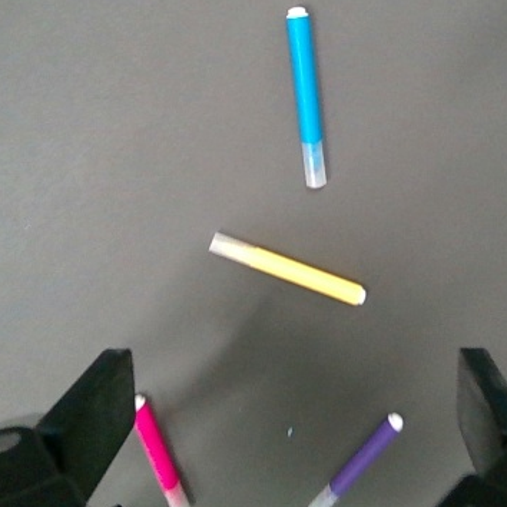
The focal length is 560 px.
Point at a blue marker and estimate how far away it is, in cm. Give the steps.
Pixel: (297, 19)
Edge pixels: (296, 7), (318, 186)
Span in the image = √((318 - 296)² + (186 - 7)²) = 180 px
Real span ≈ 13.5 cm
Distance = focal length · real span / span in the image = 560 · 13.5 / 180 = 42.0 cm
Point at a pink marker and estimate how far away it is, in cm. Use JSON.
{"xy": [148, 428], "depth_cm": 48.9}
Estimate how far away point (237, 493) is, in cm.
52.3
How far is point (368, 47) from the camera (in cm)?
40.9
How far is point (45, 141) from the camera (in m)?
0.422
